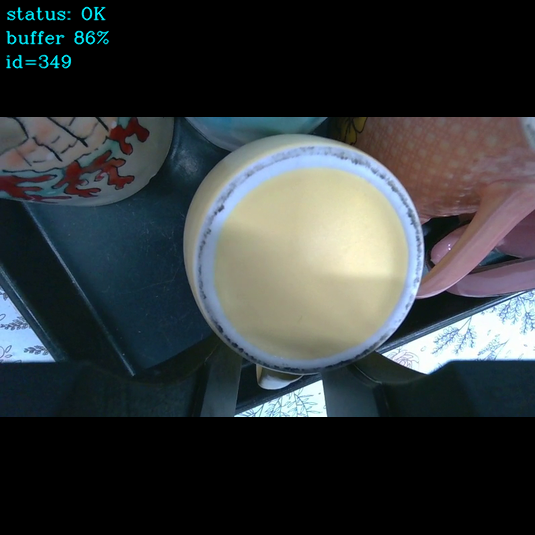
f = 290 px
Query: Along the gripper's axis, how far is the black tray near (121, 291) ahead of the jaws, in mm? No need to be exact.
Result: 20 millimeters along the approach axis.
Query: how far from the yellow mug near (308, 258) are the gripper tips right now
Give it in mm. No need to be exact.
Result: The yellow mug near (308, 258) is 82 millimeters away.
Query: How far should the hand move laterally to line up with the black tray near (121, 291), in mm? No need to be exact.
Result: Approximately 92 millimeters left.
